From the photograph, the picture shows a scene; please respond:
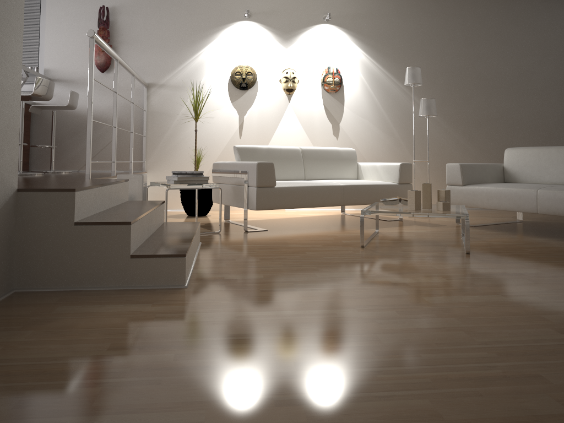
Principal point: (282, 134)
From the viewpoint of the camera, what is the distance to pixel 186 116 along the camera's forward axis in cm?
572

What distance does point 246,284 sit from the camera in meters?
2.28

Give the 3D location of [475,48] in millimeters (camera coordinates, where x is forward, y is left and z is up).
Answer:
(6184, -2482, 1104)

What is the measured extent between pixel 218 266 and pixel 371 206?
1434 mm

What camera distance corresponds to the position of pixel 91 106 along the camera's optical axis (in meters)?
3.39

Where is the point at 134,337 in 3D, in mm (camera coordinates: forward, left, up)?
(1583, 485, -668)

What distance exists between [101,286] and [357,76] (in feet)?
14.5

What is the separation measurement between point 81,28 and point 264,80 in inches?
87.6

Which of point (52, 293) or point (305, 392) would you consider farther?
point (52, 293)

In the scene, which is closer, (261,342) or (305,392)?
(305,392)

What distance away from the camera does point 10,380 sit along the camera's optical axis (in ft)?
4.17

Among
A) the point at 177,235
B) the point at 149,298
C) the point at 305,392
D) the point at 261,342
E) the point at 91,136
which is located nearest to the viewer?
the point at 305,392

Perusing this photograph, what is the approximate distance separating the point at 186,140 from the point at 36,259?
11.8ft

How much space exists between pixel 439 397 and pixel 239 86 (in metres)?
4.83

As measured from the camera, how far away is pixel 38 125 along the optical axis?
18.1ft

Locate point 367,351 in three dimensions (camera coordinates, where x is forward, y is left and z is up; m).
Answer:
(1.48, -0.26, -0.67)

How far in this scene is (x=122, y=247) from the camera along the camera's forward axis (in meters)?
2.20

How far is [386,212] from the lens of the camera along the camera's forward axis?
3282mm

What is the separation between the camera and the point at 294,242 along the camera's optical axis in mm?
3474

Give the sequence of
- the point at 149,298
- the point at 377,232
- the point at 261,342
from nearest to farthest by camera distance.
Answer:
the point at 261,342, the point at 149,298, the point at 377,232

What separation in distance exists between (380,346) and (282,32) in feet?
15.7

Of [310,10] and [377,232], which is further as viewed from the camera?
[310,10]

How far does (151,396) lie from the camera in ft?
3.90
